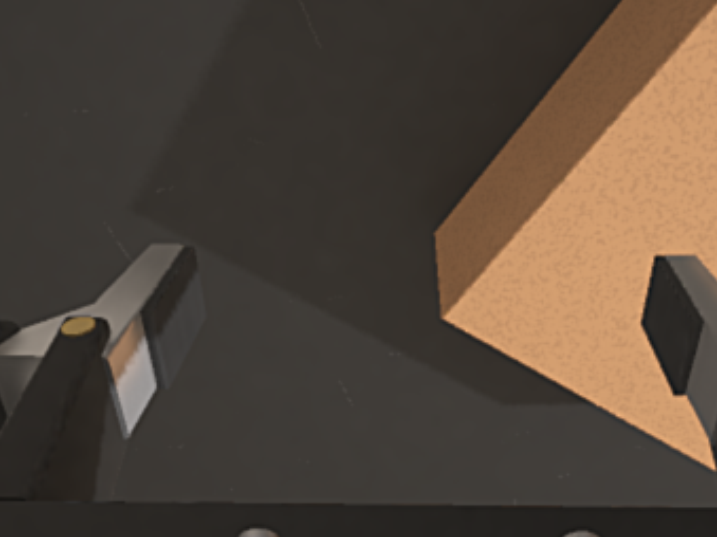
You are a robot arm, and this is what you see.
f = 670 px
Please identify which of the surface at (180, 474) and the surface at (525, 237) is nearest the camera. surface at (525, 237)
How far does the surface at (451, 468) lie from the point of view of this shot? I need it in inches. Digits only. 18.9
Any idea how far the surface at (451, 468) is from the surface at (525, 237)? I need it in inches. Digits only. 9.9
Tell me if the surface at (603, 275) is nearer to the camera than 5 inches. Answer yes or no. No
Is the camera more than 40 inches away from the surface at (235, 428)? Answer yes or no. No
Compute the depth of the surface at (449, 159) in camera coordinates. I need it in inches. Digits only. 14.0
